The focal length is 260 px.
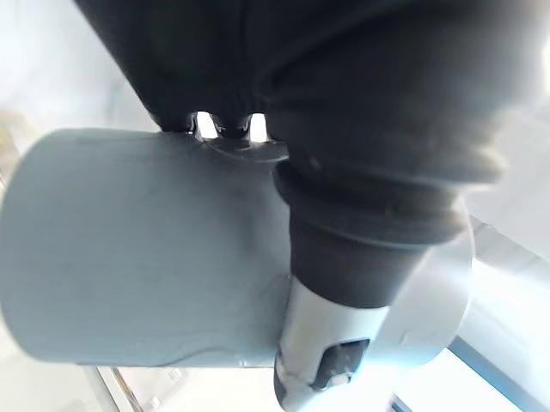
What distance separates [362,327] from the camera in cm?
7.1

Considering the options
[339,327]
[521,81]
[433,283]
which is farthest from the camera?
[433,283]

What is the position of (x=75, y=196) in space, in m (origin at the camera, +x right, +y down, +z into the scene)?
(-0.063, -0.005, 0.079)

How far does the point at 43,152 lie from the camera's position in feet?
0.272

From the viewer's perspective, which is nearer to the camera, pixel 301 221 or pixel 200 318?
pixel 301 221

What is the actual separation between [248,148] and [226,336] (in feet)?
0.212

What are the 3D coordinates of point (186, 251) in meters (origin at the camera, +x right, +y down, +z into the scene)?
(-0.029, 0.012, 0.079)

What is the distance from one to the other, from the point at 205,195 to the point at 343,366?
0.067 metres

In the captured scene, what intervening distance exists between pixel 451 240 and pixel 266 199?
2.01 inches

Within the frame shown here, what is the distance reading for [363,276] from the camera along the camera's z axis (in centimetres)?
6.2

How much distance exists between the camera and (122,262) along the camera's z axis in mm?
77

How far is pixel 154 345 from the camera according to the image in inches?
3.30

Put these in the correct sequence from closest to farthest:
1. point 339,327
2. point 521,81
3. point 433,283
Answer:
point 521,81 → point 339,327 → point 433,283

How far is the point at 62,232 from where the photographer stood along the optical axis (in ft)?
0.251

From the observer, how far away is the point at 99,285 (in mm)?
77

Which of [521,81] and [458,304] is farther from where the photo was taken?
[458,304]

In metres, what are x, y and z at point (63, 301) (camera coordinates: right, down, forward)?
(-0.066, 0.026, 0.077)

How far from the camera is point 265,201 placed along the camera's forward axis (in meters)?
0.083

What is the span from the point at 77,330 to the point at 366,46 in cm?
10.7

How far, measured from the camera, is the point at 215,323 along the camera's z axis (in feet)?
0.273

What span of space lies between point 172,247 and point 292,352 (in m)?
0.049

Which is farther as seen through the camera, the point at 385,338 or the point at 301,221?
the point at 385,338

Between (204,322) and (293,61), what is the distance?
0.076 m
